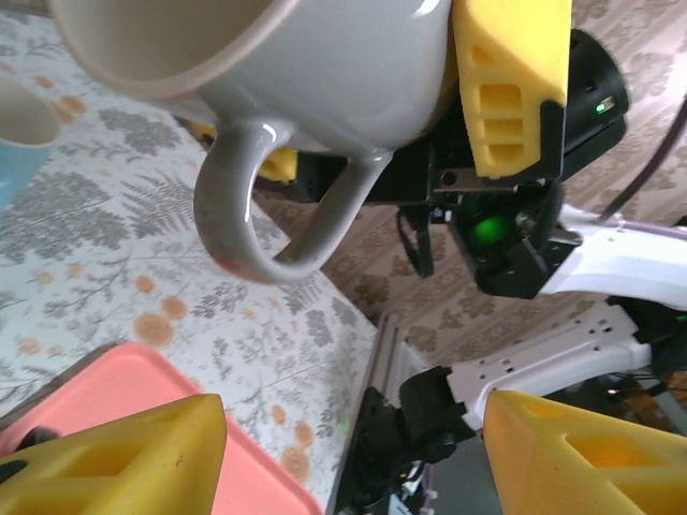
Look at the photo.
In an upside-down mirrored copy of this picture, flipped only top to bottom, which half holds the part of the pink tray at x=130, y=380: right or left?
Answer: Left.
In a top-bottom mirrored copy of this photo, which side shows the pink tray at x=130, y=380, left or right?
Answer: Left.
